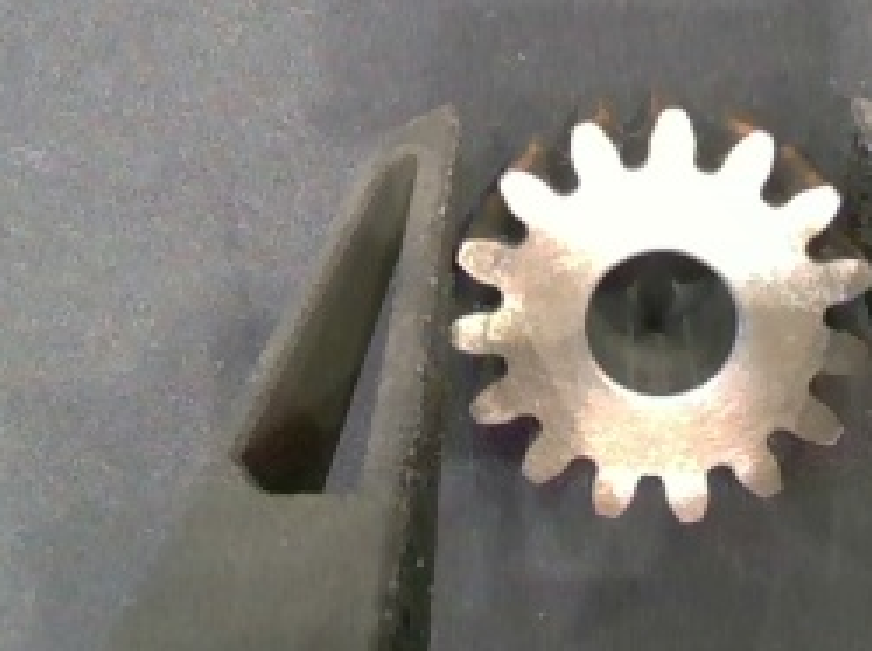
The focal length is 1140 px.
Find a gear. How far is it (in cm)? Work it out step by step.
Location: (663, 232)
Opposite edges: (653, 472), (671, 109)
Span in pixels = √((671 − 653)² + (472 − 109)²) = 363 px
Actual span ≈ 3.7 cm
Depth = focal length × actual span / span in pixels = 1140 × 3.7 / 363 = 11.6 cm
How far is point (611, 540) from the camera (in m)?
0.141
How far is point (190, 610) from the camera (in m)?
0.068
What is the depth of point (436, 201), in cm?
10.4
